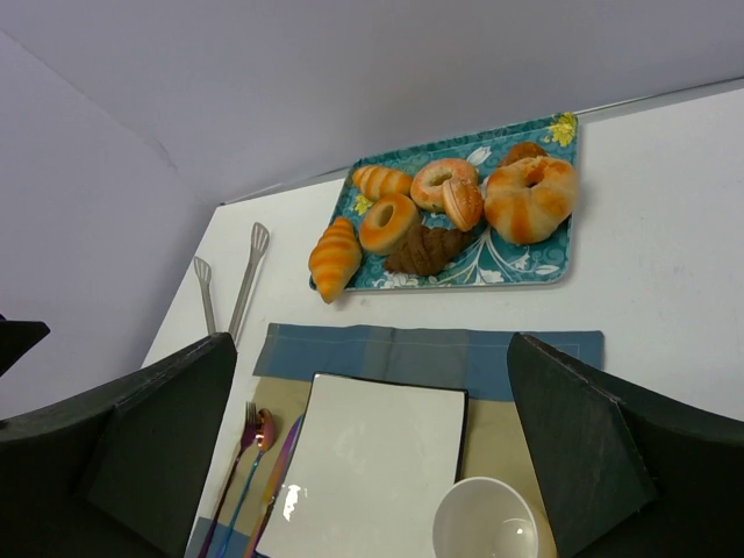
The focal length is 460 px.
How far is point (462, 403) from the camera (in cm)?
47.1
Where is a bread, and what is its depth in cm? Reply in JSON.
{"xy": [530, 197], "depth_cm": 51.7}
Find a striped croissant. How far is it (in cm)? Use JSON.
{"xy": [334, 262], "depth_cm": 64.6}
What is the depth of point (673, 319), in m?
0.42
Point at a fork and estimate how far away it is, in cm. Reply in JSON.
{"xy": [251, 415], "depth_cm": 63.5}
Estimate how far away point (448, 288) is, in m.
0.58
